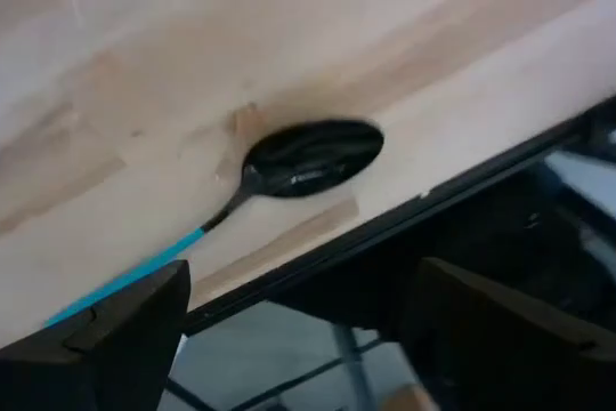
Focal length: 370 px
From the wrist cam's viewpoint, getting the tool on the spoon means going up.
Ignoring sideways offset, the spoon is ahead of the fingertips along the tool axis by 7cm.
To bring the tool in line with the spoon, nudge it right.
